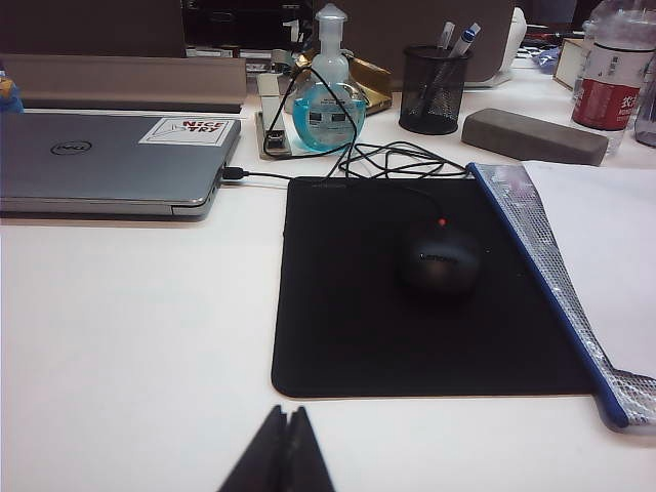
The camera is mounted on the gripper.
Input: Please report the left/right offset of the mouse located at (438, 256) from the gripper. Report lengths in m. No need to be exact.
Output: Right by 0.08m.
Input: What's the approach-axis offset to the mouse located at (438, 256) from the fingertips, in m? No need to be exact.
Output: 0.22m.
